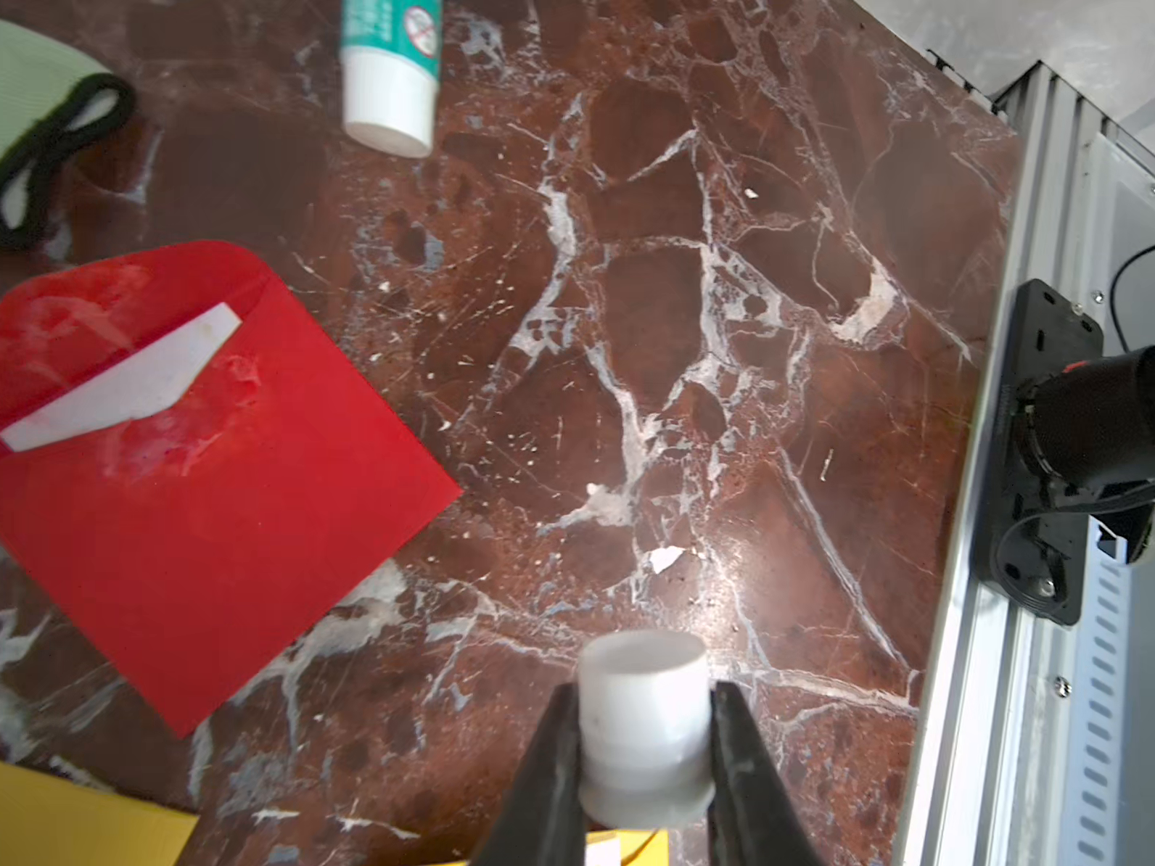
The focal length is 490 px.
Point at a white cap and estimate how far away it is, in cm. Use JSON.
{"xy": [660, 759], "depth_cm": 6.8}
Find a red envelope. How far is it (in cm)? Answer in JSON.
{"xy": [196, 524], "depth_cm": 16.7}
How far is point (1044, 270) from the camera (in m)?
0.353
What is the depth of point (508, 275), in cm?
22.6
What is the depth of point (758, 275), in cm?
27.2
